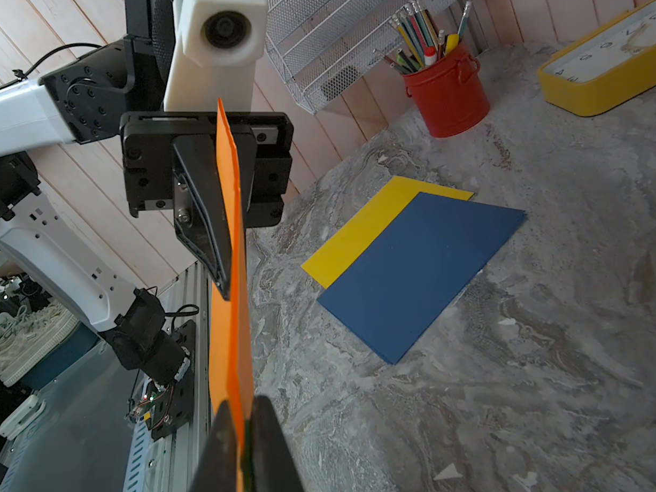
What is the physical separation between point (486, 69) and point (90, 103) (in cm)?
67.3

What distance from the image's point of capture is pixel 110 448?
52.9cm

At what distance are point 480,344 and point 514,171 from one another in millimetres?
226

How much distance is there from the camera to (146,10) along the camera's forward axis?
0.726ft

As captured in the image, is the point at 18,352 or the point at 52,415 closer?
the point at 52,415

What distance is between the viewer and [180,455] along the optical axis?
45.0 cm

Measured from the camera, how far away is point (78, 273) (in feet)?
1.35

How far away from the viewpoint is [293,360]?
465 millimetres

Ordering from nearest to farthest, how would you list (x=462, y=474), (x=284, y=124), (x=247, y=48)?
(x=247, y=48), (x=284, y=124), (x=462, y=474)

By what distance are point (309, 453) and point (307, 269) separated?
256mm

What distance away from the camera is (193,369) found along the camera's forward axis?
21.28 inches

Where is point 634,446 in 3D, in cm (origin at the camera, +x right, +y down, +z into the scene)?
(18.1, 11.2, 28.0)

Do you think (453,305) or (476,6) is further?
(476,6)

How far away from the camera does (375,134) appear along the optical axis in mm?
784

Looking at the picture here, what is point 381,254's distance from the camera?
0.51 m

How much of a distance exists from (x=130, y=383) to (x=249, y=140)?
0.62 m

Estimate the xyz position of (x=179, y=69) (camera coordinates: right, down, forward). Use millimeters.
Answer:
(-73, -81, 160)

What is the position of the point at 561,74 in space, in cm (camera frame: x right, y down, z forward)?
(27.7, -19.8, 49.8)

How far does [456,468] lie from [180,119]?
1.008 feet

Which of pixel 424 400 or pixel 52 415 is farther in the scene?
pixel 52 415

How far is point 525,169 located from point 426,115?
0.19 m

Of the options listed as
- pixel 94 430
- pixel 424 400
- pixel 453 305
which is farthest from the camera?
pixel 94 430

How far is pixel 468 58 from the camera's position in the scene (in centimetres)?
55.8
